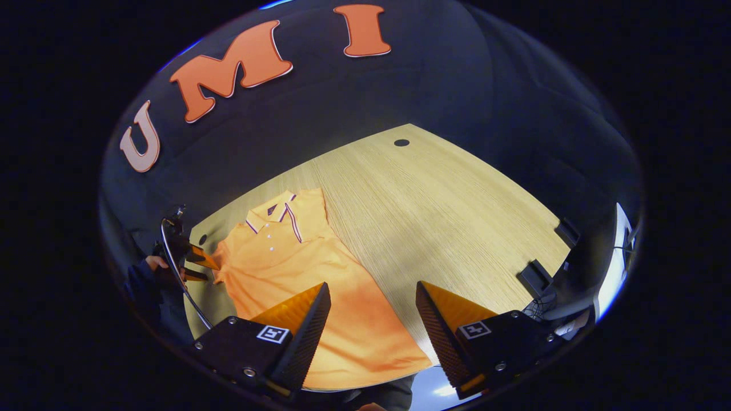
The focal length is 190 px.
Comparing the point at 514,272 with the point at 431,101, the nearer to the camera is the point at 514,272.
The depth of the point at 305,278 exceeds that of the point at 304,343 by 10in.
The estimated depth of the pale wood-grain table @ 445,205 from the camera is 15in.
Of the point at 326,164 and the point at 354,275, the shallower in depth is the point at 354,275.
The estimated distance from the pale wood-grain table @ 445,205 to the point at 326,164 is 16in.
